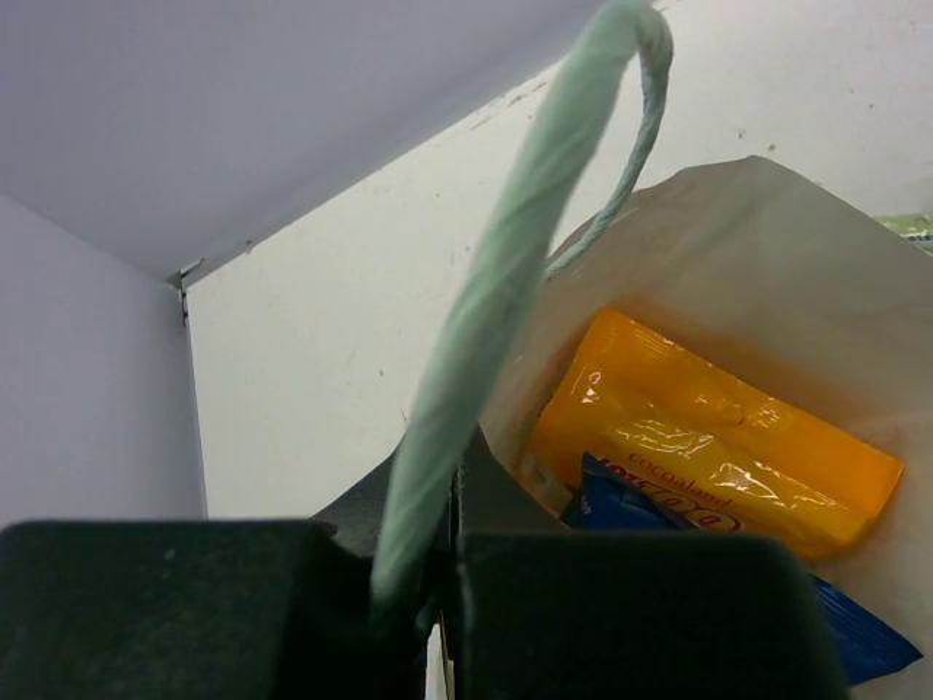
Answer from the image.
In a per-half count of items, which half's total, left or right, does the blue candy pack at (607, 503) not add to? Format: JSON
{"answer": "left"}
If a spotlight crossed the photo starting at the left edge, would it light the blue candy pack at (607, 503) before or after lighting the centre? Format: JSON
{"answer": "after"}
